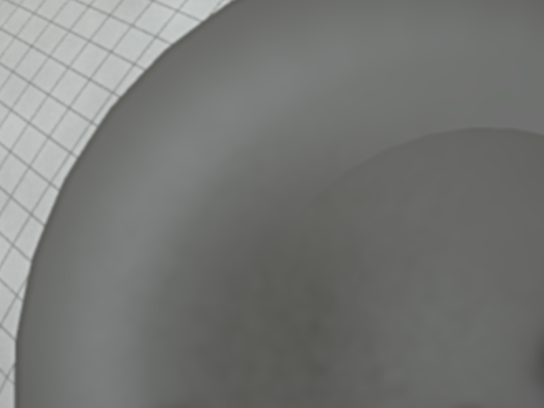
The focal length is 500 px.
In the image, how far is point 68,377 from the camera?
109mm

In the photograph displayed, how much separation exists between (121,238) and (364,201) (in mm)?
60

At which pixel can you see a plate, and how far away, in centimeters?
(422, 256), 11.7 centimeters

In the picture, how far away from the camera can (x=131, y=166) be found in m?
0.12

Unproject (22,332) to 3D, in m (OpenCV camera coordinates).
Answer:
(-0.062, 0.030, 0.110)

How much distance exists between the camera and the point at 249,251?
123mm

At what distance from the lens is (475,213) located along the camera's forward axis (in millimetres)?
118

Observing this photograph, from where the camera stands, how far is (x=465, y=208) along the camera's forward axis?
0.12 metres

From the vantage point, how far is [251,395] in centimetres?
11.5

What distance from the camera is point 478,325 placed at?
111mm

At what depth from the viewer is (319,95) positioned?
0.12 meters

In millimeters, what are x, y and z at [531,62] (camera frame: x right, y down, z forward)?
(69, -39, 119)
